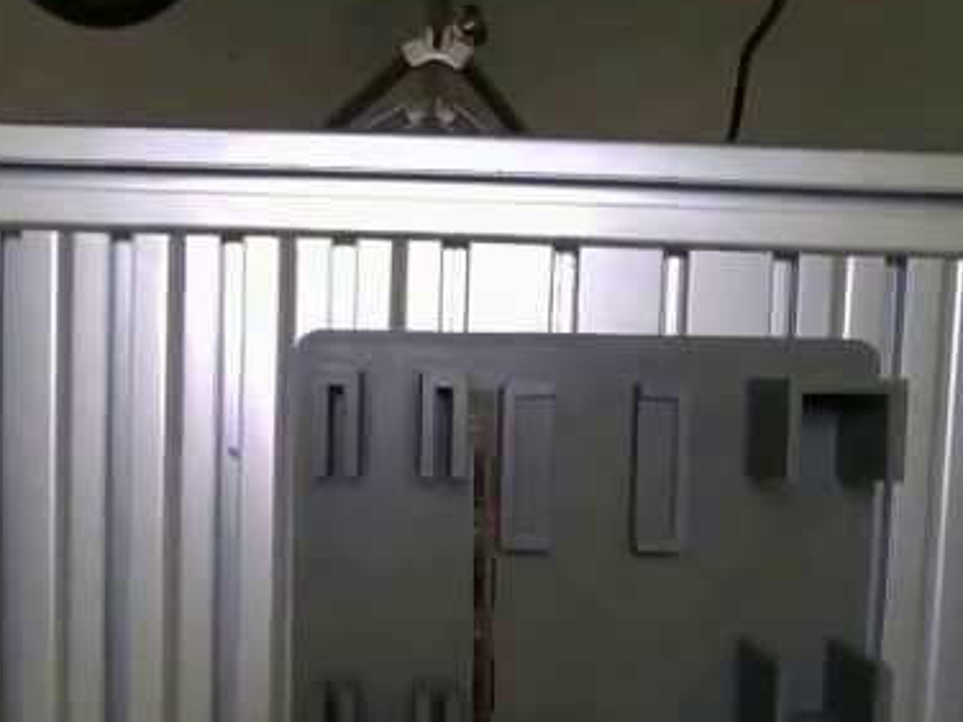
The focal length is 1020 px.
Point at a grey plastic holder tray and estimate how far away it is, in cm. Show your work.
Position in the image: (690, 480)
Endpoints: (292, 590), (865, 609)
Span in the image = sqrt((865 - 292)^2 + (609 - 590)^2) = 573 px
Actual span ≈ 20.4 cm
Distance from the camera = focal length * actual span / span in the image = 1020 * 20.4 / 573 = 36.3 cm
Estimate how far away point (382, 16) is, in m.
1.12
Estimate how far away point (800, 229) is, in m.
0.36
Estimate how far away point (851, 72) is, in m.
1.14
